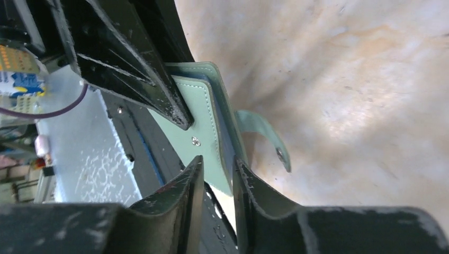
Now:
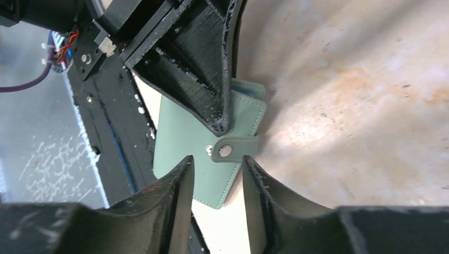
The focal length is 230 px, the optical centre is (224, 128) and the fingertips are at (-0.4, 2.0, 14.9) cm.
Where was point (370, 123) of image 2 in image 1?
[406, 88]
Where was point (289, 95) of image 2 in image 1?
[306, 73]
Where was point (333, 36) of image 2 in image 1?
out of view
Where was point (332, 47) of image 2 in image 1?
[348, 9]
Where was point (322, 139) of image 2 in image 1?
[349, 116]
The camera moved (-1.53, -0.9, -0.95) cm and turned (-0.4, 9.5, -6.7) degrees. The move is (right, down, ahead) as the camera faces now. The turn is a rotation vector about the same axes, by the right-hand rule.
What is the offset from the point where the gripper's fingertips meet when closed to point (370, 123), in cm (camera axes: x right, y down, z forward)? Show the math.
In image 1: (406, 88)
Lens distortion: small
With the camera's turn undone = (406, 88) rotated by (0.4, -9.5, 6.7) degrees = (354, 108)
Parallax in x = 354 − 370 = -16 px
Pixels from centre = 354 − 224 = 130 px
Depth = (focal length × move right − pixels from centre × move ahead) ÷ parallax = (230 × (-1.53) − 130 × (-0.95)) ÷ (-16) = (-351.9 − (-123.5)) ÷ (-16) = -228.4 ÷ (-16) = 14.3 cm
Right of the camera = (x − centre x) × depth ÷ focal length = (370 − 224) × 14.3 ÷ 230 = 9.1 cm
Down from the camera = (y − centre y) × depth ÷ focal length = (123 − 128) × 14.3 ÷ 230 = -0.3 cm
Offset = (right, down, depth) − fingertips = (9.1, -0.3, 14.3) − (-0.4, 2.0, 14.9) = (9.5, -2.3, -0.6) cm
Between the fingers? no
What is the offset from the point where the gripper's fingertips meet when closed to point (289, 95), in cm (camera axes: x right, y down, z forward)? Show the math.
In image 1: (306, 73)
Lens distortion: small
With the camera's turn undone = (306, 73) rotated by (0.4, -9.5, 6.7) degrees = (271, 81)
Parallax in x = 271 − 289 = -18 px
Pixels from centre = 271 − 224 = 47 px
Depth = (focal length × move right − pixels from centre × move ahead) ÷ parallax = (230 × (-1.53) − 47 × (-0.95)) ÷ (-18) = (-351.9 − (-44.65)) ÷ (-18) = -307.25 ÷ (-18) = 17.1 cm
Right of the camera = (x − centre x) × depth ÷ focal length = (289 − 224) × 17.1 ÷ 230 = 4.8 cm
Down from the camera = (y − centre y) × depth ÷ focal length = (95 − 128) × 17.1 ÷ 230 = -2.5 cm
Offset = (right, down, depth) − fingertips = (4.8, -2.5, 17.1) − (-0.4, 2.0, 14.9) = (5.2, -4.5, 2.2) cm
Between the fingers? no
